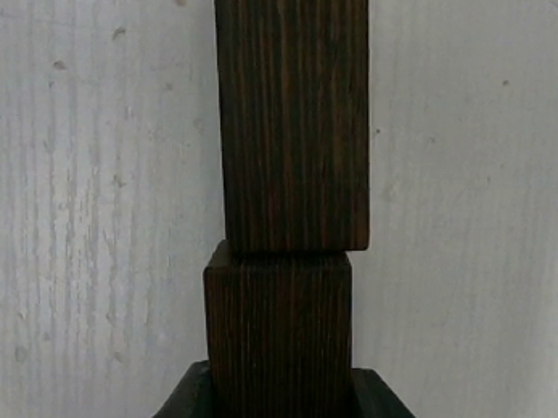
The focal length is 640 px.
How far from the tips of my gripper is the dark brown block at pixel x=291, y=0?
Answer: 78 mm
